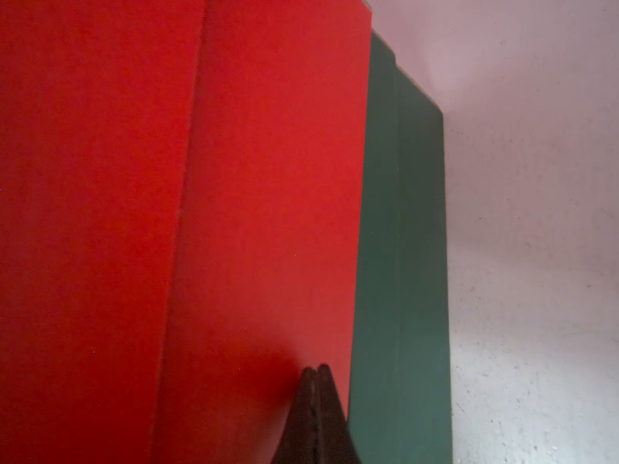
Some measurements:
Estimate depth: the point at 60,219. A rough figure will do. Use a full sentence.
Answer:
By my estimate, the point at 60,219 is 6 cm from the camera.
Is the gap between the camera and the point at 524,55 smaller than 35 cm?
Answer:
Yes
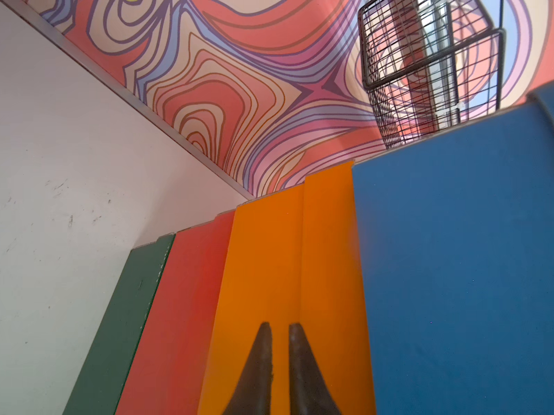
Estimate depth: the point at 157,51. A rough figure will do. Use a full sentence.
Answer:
By my estimate, the point at 157,51 is 37 cm from the camera.
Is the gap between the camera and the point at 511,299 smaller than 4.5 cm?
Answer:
No
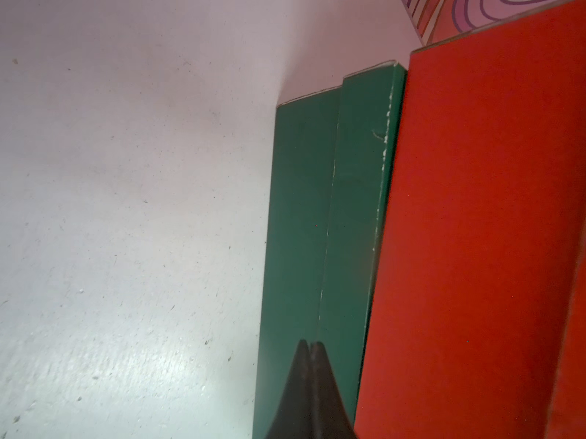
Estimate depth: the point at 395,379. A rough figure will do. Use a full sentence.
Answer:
By my estimate, the point at 395,379 is 14 cm from the camera.
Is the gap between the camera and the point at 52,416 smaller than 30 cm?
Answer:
Yes
